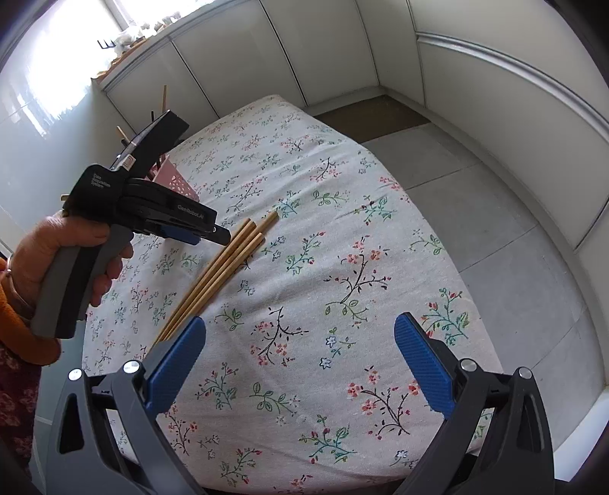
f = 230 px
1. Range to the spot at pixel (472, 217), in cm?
49.7
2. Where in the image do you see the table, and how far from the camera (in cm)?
(381, 236), 20.8 cm
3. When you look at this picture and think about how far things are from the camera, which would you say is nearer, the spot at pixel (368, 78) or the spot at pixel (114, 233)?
spot at pixel (114, 233)
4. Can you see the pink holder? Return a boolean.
True
